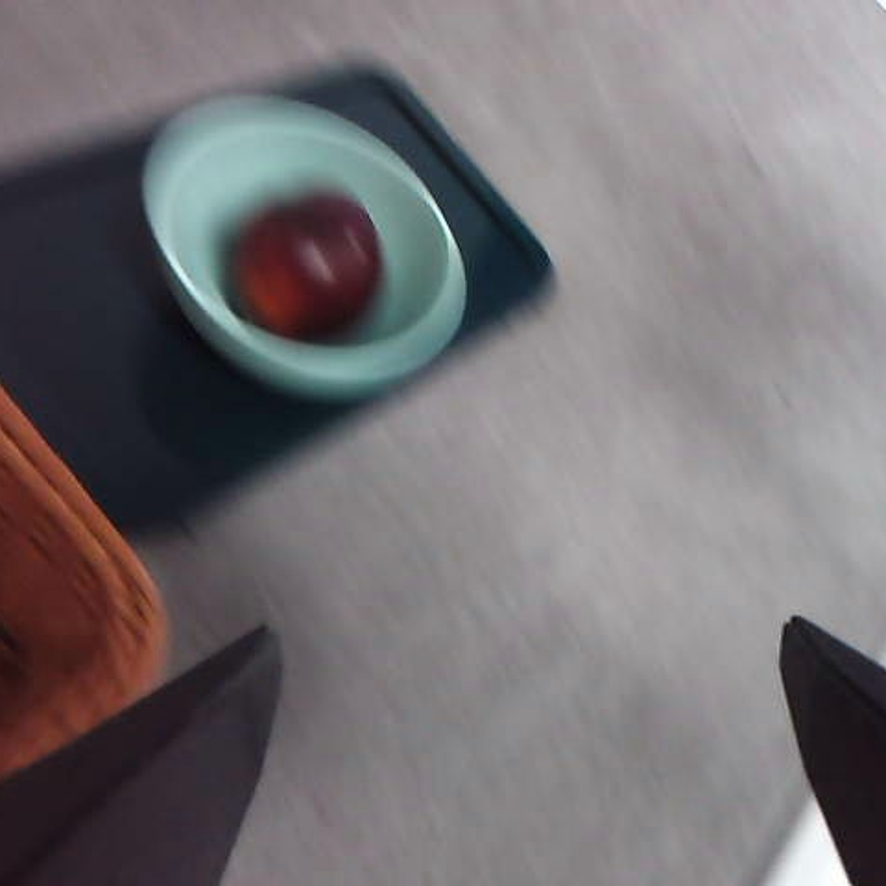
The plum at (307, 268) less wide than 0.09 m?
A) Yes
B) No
A
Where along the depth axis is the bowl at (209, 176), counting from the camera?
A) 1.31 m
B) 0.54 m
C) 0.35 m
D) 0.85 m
C
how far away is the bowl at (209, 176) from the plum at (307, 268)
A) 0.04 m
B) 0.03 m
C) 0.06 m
C
